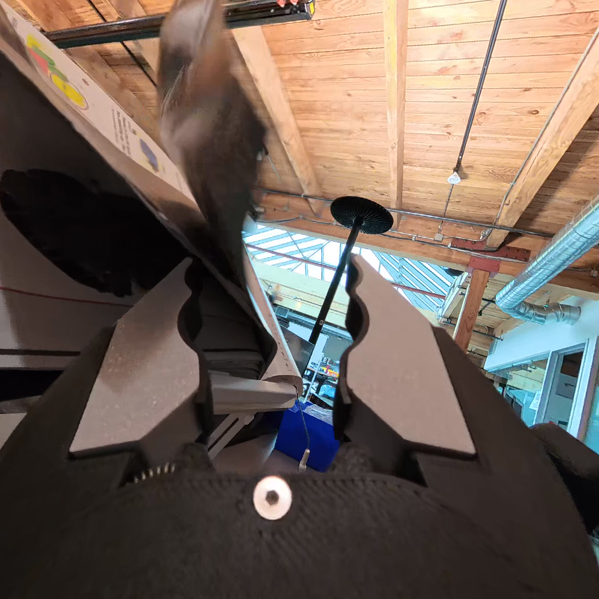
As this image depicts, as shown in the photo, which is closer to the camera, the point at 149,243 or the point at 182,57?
the point at 182,57

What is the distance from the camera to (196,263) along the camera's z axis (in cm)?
12.1

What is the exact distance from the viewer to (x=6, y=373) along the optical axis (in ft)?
0.332

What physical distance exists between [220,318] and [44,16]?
4.985 m

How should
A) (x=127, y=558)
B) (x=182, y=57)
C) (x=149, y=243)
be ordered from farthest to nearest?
1. (x=149, y=243)
2. (x=182, y=57)
3. (x=127, y=558)

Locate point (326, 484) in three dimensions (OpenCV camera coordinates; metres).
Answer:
(0.004, 0.031, 0.053)

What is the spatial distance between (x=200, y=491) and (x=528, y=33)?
3.115 meters

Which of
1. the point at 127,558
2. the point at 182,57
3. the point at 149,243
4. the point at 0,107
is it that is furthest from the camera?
the point at 149,243

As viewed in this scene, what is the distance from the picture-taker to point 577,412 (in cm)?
365.0

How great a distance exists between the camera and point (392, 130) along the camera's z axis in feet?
9.452

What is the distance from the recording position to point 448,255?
4474 millimetres

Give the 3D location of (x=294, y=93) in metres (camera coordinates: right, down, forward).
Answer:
(-0.066, -2.213, 3.168)

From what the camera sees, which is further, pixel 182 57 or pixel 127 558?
pixel 182 57

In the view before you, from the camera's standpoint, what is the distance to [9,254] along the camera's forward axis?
0.114m

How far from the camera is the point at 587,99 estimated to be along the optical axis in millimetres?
2103

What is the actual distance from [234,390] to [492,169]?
3.979 metres

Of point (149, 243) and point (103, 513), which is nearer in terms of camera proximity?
point (103, 513)

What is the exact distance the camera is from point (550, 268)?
124.45 inches

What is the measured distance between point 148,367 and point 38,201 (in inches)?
5.04

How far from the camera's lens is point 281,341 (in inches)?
13.72

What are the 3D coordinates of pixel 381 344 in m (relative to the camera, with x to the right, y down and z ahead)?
(0.022, 0.012, 0.086)

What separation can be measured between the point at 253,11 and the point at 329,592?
2.918m

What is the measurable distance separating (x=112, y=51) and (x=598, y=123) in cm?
494.9
